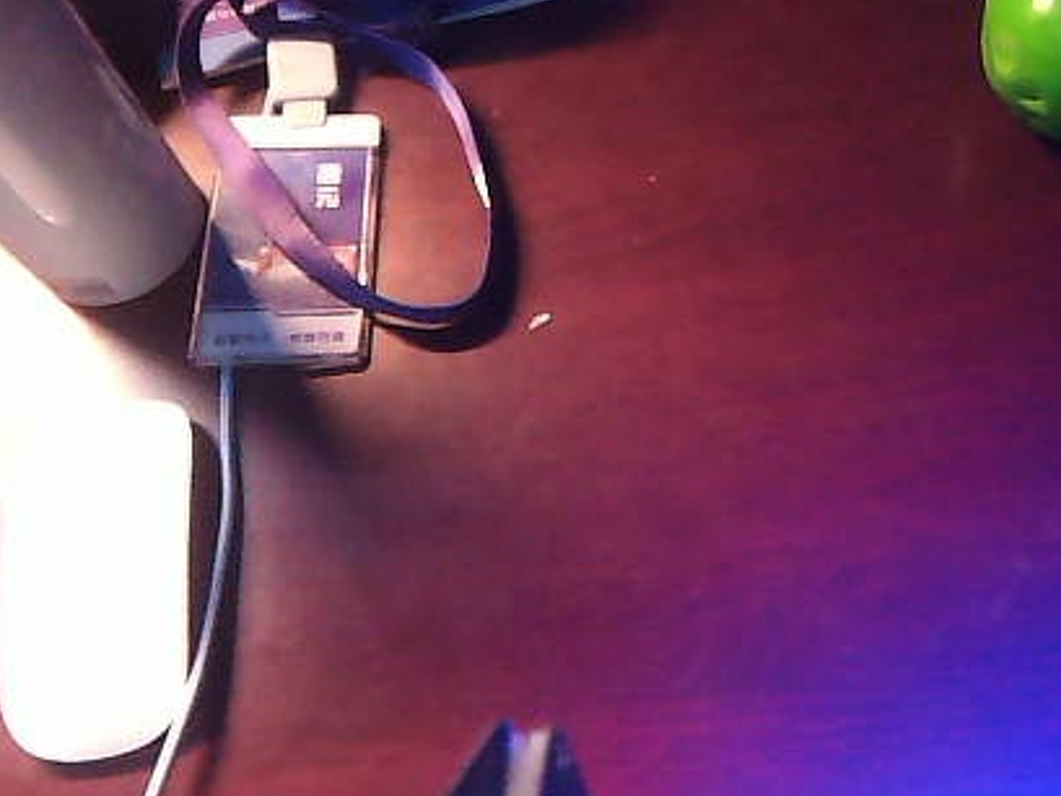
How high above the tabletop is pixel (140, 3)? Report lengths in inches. 0.9 in
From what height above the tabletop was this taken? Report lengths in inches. 14.9 in
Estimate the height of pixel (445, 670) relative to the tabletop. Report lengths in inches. 0.0 in
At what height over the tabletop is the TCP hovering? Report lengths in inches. 10.9 in
